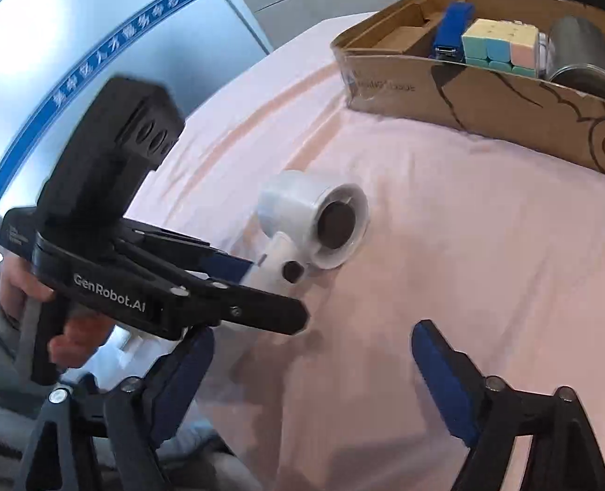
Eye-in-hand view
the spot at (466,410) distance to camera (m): 0.060
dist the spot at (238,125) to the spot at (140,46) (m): 1.462
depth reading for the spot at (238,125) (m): 0.409
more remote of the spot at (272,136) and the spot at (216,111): spot at (216,111)
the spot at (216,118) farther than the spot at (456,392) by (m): 0.411
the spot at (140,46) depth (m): 1.156
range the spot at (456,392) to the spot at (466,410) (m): 0.008
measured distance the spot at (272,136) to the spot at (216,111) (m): 0.220
